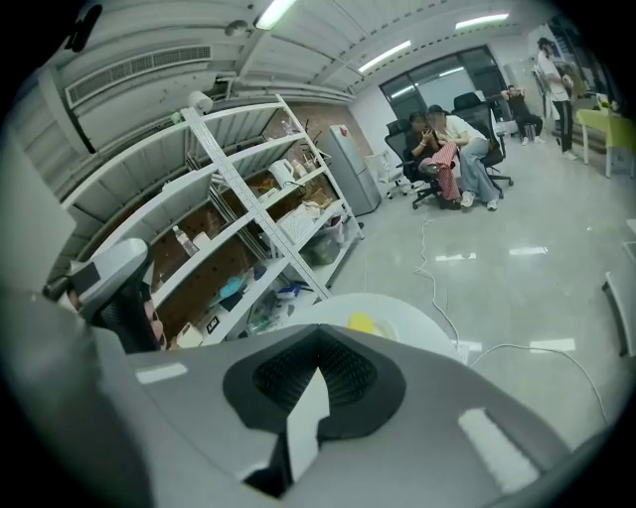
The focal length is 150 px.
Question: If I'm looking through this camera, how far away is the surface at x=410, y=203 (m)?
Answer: 1.85

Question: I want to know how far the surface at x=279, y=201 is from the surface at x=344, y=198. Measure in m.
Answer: 0.75

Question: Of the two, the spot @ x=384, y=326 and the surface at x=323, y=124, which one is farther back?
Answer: surface at x=323, y=124

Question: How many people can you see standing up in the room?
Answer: One person is standing.

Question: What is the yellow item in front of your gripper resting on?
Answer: It is resting on a round white surface.

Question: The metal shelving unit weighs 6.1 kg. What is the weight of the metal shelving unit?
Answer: 6.1 kg

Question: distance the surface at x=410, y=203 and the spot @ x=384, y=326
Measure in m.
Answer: 2.13

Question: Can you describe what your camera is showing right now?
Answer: A wide fisheye view over your grey gripper shows a bright workspace with white metal shelves, a fridge, cables on a shiny floor, and a few people in the background, most of them seated.

